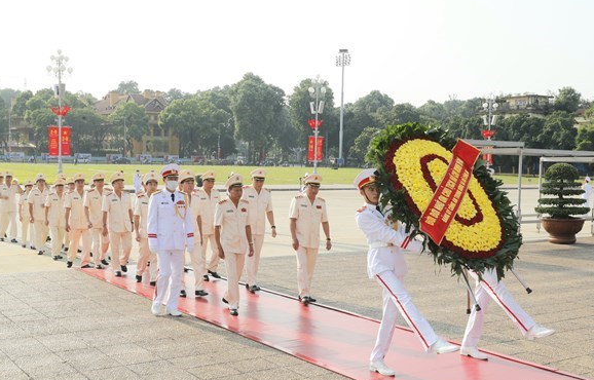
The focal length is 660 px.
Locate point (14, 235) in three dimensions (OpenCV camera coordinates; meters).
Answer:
(-6.99, 1.13, 16.30)

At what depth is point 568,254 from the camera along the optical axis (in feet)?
50.2

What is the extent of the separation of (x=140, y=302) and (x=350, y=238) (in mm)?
9188

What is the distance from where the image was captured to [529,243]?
17177 millimetres

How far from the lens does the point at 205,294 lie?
9.84m

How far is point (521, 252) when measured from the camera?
1549 centimetres

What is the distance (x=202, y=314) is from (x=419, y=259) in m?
6.49

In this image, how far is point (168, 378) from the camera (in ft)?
19.5

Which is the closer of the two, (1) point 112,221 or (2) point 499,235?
(2) point 499,235

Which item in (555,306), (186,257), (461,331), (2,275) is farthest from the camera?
(186,257)

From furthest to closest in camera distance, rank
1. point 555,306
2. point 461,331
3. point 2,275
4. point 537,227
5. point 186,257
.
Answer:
point 537,227 > point 186,257 > point 2,275 > point 555,306 > point 461,331

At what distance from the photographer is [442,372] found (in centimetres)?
619

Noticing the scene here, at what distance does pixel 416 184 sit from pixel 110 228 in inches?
284

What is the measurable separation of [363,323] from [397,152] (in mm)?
2854

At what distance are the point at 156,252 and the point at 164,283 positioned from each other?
0.43 m

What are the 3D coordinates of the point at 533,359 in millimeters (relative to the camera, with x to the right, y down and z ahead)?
(2429, 1744, 6725)

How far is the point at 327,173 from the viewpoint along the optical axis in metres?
71.3

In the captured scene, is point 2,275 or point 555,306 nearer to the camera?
point 555,306

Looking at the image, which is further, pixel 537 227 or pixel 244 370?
pixel 537 227

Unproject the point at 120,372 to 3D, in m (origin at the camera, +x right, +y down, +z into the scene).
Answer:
(-1.64, 1.70, 6.11)

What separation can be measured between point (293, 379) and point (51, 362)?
2.40 meters

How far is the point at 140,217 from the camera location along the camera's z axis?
11279 millimetres

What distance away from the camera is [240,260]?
890 cm
